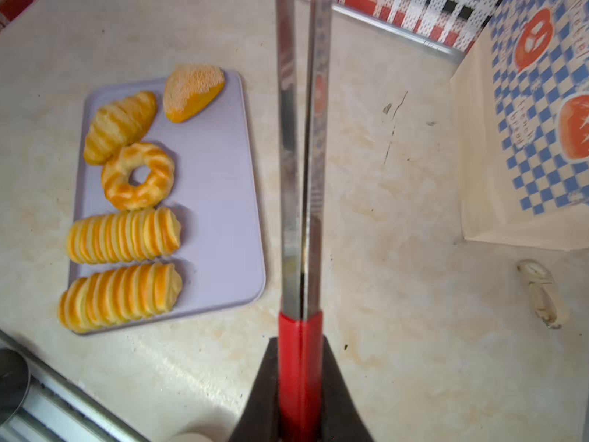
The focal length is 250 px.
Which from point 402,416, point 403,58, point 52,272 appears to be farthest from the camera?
point 403,58

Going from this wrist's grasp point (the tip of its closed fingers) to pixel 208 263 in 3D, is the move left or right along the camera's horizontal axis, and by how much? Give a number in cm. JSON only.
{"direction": "left", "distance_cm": 12.2}

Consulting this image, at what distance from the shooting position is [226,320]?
1.110 feet

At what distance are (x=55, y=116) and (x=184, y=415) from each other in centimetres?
49.5

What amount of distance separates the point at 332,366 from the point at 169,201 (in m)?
0.378

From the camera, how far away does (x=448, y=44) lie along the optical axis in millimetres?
484

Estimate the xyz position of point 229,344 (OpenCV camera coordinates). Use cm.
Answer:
(-8.5, 15.2, 33.0)

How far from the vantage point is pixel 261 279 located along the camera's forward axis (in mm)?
348

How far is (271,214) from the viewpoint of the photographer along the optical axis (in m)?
0.376

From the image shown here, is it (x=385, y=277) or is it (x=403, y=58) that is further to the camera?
(x=403, y=58)

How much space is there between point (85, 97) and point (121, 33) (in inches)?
5.66

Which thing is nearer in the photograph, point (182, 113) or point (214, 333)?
point (214, 333)

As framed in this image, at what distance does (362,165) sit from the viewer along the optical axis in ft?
1.297

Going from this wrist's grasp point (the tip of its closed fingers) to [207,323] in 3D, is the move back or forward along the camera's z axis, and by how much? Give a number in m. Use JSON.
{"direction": "forward", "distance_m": 0.242}

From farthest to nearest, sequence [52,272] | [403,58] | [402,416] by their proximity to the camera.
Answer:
[403,58] > [52,272] > [402,416]

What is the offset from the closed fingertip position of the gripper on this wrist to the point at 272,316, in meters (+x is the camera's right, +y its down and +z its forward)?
(-0.030, 0.072, 0.244)

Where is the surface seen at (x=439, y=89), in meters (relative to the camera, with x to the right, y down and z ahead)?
(0.258, -0.220, 0.432)

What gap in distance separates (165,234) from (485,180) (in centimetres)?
42.6

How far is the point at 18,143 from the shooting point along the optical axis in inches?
16.35

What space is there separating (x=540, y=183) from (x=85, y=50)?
0.731m

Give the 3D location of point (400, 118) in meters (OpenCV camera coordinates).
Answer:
(0.182, -0.165, 0.418)

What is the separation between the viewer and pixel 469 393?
0.311 metres

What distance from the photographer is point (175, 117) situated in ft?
1.299

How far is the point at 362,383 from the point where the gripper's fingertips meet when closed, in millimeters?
278

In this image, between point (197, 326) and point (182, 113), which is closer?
point (197, 326)

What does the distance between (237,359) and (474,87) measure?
48.6 centimetres

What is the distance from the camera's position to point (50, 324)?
0.341 metres
